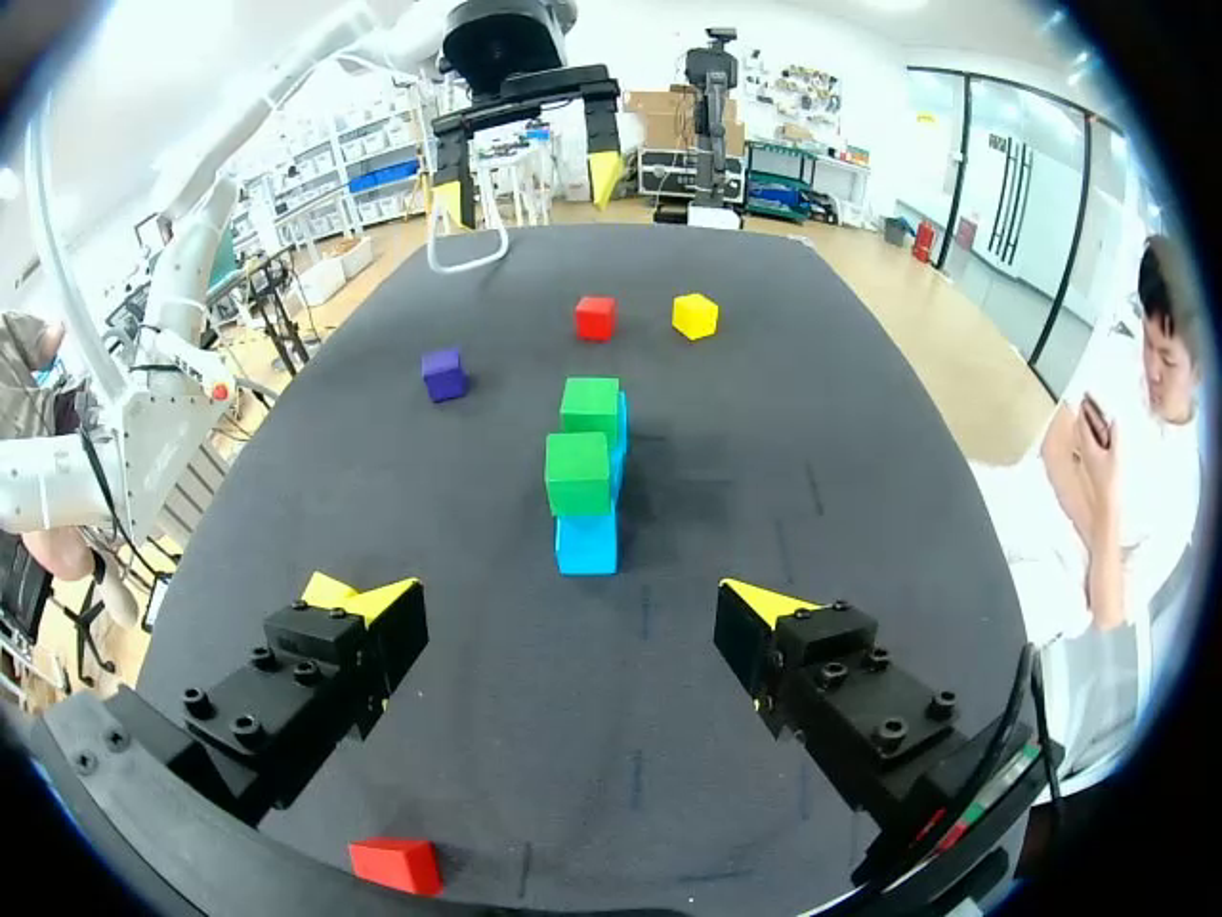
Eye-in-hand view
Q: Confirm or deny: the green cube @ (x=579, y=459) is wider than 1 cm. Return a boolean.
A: true
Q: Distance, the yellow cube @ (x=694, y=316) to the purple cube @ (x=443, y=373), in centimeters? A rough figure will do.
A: 22
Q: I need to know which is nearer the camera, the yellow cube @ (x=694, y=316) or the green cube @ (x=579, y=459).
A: green cube
